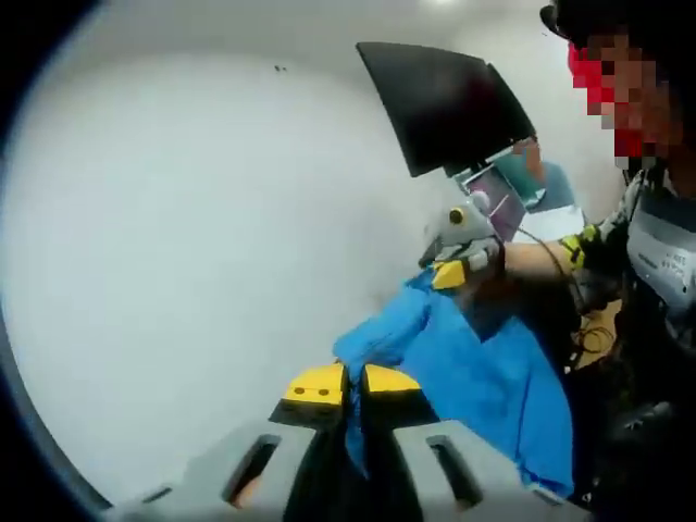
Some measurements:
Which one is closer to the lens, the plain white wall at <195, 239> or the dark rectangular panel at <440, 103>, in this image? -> the dark rectangular panel
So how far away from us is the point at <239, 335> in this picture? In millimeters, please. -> roughly 563 millimeters
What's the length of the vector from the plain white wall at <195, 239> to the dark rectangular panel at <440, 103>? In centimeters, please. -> roughly 76.4 centimeters
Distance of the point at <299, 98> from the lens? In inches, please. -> roughly 37.6 inches
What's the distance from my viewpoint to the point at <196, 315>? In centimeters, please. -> roughly 49.1 centimeters
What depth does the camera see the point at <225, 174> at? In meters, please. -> roughly 0.642 meters
